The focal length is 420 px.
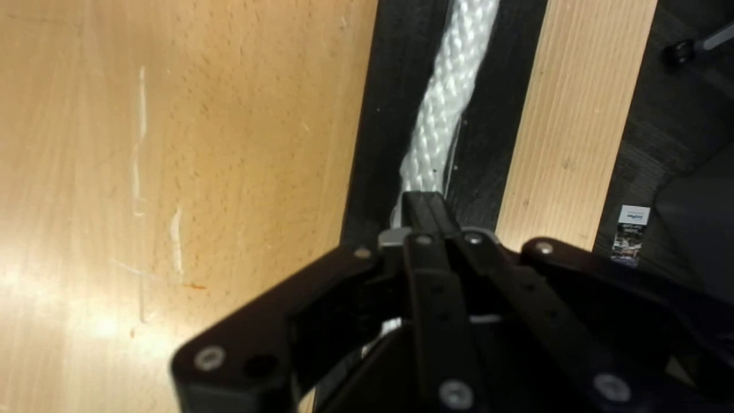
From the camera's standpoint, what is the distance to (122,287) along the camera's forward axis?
23.3cm

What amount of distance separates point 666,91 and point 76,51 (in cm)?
137.1

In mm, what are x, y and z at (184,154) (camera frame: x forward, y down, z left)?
(224, -29, 98)

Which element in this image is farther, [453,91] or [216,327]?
[453,91]

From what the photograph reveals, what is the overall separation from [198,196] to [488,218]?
0.152 metres

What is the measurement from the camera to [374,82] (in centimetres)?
17.2

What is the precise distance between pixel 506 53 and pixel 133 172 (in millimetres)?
193

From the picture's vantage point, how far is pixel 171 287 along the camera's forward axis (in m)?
0.235

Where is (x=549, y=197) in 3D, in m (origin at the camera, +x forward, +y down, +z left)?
(0.247, -0.006, -0.106)

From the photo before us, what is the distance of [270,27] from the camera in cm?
21.7

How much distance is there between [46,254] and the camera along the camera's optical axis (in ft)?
0.741

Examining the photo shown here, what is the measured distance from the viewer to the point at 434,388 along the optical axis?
6.7 centimetres

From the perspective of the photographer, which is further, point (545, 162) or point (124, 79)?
point (545, 162)

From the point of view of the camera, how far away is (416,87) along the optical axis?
0.565 ft

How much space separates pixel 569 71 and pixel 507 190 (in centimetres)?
7.4

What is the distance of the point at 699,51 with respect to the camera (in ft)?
3.554

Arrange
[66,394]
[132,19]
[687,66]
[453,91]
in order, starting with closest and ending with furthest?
[453,91]
[132,19]
[66,394]
[687,66]
